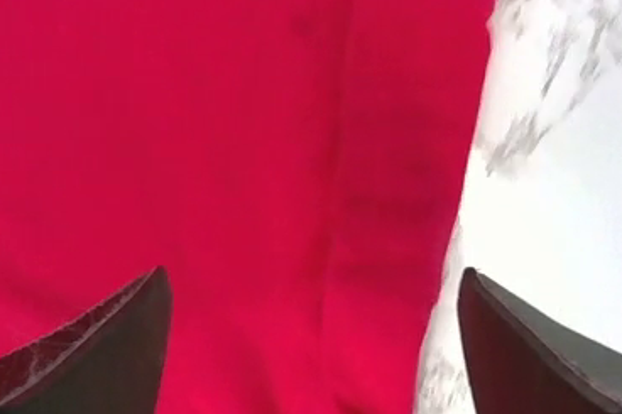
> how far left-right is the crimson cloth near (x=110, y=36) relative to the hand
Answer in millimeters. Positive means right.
-80
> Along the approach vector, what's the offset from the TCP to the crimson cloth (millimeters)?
138
